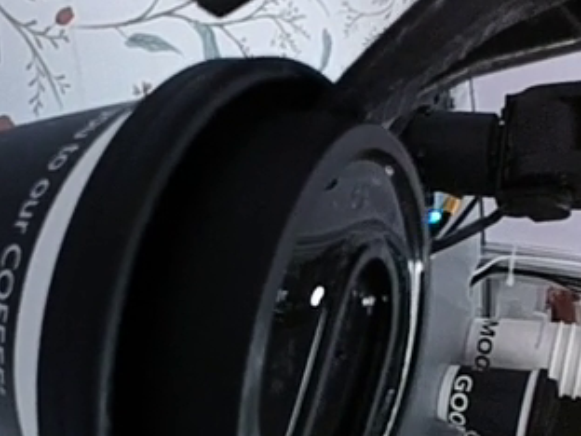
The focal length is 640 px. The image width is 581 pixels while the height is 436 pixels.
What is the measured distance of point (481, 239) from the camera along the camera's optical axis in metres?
0.735

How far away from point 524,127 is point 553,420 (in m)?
0.389

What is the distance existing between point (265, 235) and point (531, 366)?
69.6cm

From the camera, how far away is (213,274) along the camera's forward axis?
0.065 meters

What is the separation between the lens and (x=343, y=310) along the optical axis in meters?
0.085

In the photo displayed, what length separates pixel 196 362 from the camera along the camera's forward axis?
63mm

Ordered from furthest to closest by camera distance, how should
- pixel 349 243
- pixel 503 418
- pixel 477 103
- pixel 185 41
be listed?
pixel 477 103 > pixel 503 418 > pixel 185 41 > pixel 349 243

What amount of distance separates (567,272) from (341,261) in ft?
2.269

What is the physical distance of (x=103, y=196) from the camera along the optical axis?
0.067m

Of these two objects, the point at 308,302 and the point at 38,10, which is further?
the point at 38,10

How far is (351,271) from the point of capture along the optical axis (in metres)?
0.085

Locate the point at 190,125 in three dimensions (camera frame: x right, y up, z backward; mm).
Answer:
(-11, 11, -72)

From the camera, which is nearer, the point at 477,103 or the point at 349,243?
the point at 349,243

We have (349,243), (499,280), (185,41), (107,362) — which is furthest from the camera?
(499,280)

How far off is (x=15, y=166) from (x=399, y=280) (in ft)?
0.199

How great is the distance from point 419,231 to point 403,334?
0.057 feet

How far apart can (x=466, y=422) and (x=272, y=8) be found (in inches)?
20.06

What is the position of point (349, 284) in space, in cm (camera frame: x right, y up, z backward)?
(0.8, -0.9, -8.6)

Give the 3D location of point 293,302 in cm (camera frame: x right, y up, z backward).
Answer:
(0.0, -1.0, -7.8)

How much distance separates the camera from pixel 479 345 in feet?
2.359

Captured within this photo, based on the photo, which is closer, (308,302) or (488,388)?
(308,302)

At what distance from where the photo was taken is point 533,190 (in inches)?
15.85

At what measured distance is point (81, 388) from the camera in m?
0.061
